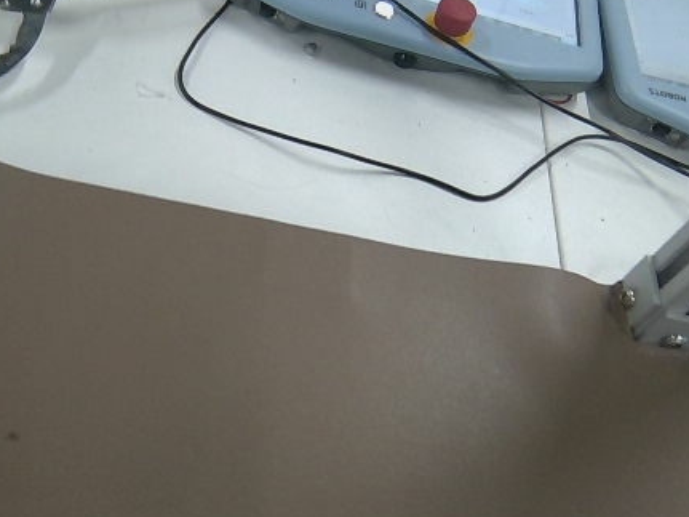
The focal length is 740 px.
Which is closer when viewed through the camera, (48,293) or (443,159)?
(48,293)

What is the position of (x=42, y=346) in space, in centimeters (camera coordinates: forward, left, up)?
(26.9, 11.3, -3.3)

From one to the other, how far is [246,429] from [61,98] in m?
0.312

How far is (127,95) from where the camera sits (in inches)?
19.82

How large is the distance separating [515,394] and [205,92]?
0.321 metres

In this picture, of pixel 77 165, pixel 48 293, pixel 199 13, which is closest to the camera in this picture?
pixel 48 293

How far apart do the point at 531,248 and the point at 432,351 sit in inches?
8.87

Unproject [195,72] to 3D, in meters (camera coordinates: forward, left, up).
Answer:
(0.532, 0.106, 0.131)

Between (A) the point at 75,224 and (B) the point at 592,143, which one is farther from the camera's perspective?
(B) the point at 592,143

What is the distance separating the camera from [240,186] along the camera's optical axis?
48.2 cm

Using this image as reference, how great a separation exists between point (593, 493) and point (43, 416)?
0.211 meters

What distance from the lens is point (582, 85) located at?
0.602 meters

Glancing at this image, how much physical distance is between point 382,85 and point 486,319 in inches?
11.48

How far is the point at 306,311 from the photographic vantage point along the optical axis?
30.9cm

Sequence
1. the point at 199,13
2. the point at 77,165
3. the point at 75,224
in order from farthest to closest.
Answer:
the point at 199,13
the point at 77,165
the point at 75,224

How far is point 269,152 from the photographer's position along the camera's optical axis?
506mm

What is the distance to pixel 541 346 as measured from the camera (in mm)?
329

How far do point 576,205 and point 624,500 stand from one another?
29.1 centimetres

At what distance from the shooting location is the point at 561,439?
11.99 inches

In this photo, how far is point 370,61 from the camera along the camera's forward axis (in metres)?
0.586

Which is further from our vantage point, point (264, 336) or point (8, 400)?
point (264, 336)

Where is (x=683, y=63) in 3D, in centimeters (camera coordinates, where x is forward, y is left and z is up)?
(63.5, -27.3, 15.7)

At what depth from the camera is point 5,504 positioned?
0.234 m
